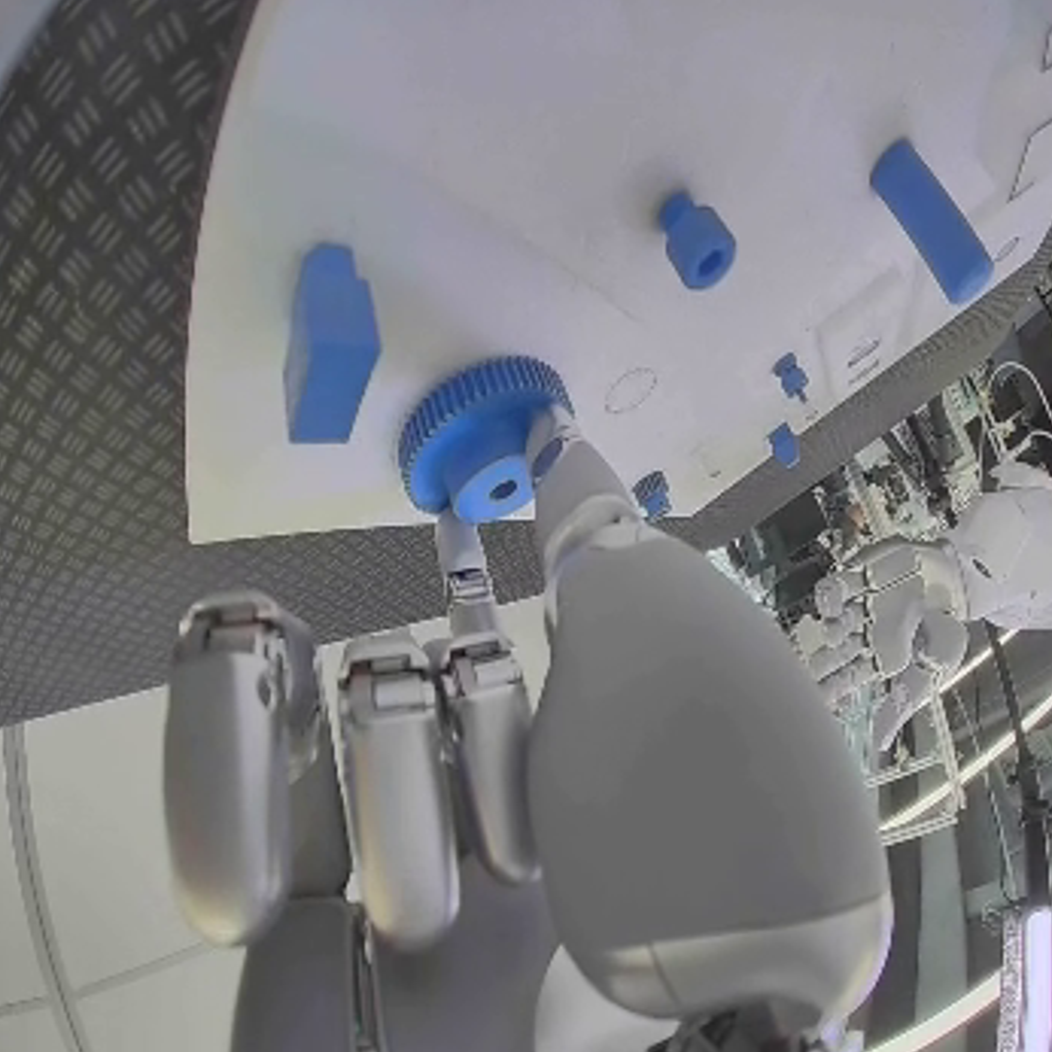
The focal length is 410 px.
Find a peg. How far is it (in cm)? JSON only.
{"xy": [691, 241], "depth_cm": 6.9}
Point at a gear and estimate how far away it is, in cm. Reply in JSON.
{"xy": [487, 436], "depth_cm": 11.6}
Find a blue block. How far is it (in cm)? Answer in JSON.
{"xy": [329, 339], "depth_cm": 5.3}
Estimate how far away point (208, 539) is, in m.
0.106
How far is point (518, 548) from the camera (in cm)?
26.5
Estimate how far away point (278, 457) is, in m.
0.098
